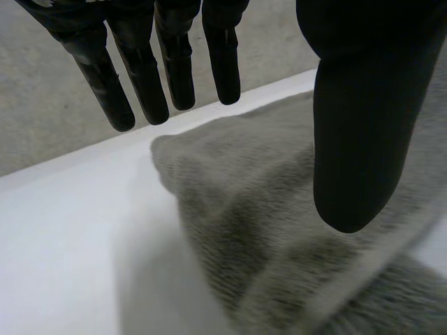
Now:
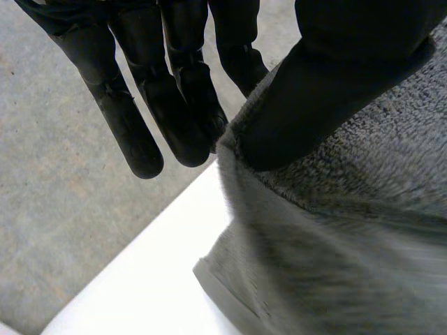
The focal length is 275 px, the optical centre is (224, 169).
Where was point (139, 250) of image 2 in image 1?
[33, 173]
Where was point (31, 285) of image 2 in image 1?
out of view
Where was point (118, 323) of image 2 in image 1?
out of view
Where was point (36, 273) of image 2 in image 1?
out of view
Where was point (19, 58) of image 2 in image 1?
out of view
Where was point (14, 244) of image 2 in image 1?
out of view
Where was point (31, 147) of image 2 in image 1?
out of view
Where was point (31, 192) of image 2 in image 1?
out of view
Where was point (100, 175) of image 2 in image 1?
[27, 95]
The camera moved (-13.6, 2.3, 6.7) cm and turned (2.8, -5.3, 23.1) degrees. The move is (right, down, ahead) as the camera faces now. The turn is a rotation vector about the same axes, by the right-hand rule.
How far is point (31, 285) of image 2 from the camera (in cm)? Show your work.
Match in image 1: out of view, so can't triangulate
Depth ≈ 51.1 cm
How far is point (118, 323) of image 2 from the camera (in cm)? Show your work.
Match in image 1: out of view, so can't triangulate
Depth ≈ 35.0 cm
